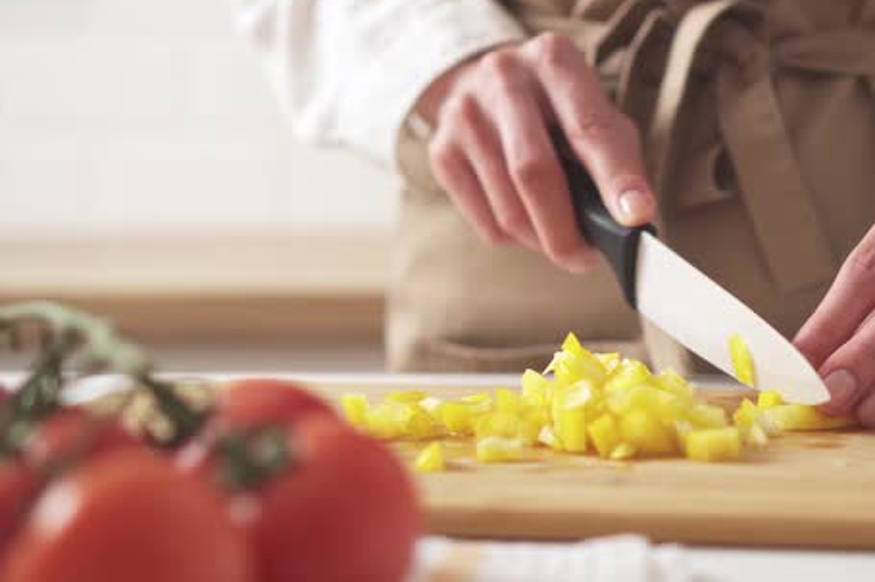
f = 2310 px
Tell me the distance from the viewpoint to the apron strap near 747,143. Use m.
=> 1.55 m
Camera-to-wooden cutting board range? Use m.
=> 1.16 m
